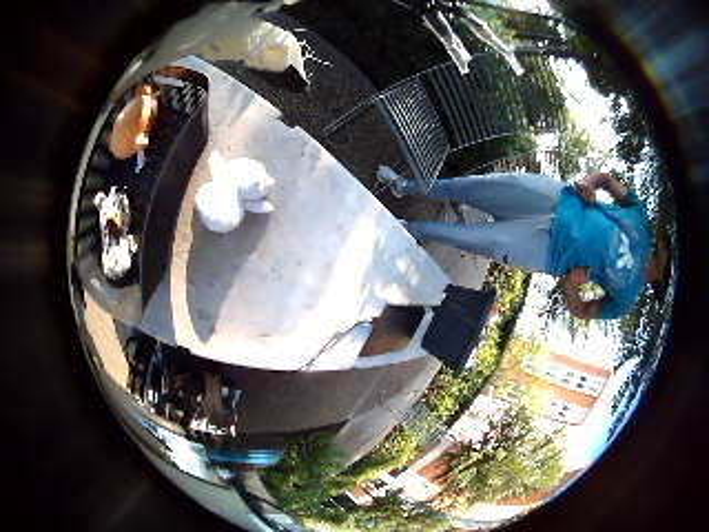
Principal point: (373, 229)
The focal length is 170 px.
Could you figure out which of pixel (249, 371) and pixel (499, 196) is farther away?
pixel (249, 371)

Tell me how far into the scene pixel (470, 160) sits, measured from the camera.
46.4 in

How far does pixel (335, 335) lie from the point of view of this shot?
19.1 in

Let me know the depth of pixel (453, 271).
82.6 in

